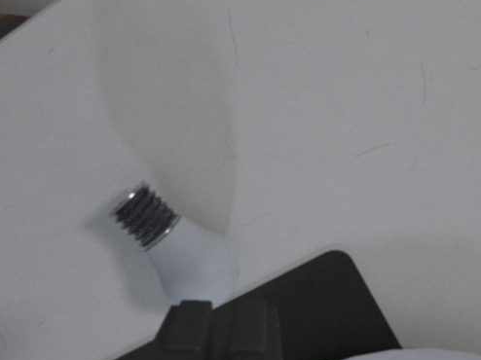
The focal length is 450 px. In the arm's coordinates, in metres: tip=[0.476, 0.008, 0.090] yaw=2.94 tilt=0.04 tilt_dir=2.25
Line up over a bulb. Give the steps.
Bulb: at (178, 248)
Going straight down, the gripper lands at: (246, 160)
Error right in the image ≈ -0.032 m
Error up in the image ≈ -0.035 m
Image right, in the arm's axes = (cos(yaw), sin(yaw)) = (cos(2.94), sin(2.94)) = (-0.980, 0.200)
Image up, in the arm's axes = (-sin(yaw), cos(yaw)) = (-0.200, -0.980)
Move = error right × image right + error up × image up = -0.032 × (-0.980, 0.200) + (-0.035) × (-0.200, -0.980) = (0.038, 0.028) m
New position = tip + move = (0.476, 0.008) + (0.038, 0.028) = (0.514, 0.036) m
Length of the move = √(0.038² + 0.028²) = 0.047 m
Lined up before the move (within 0.02 m)? 0.047 ≥ 0.02, so no
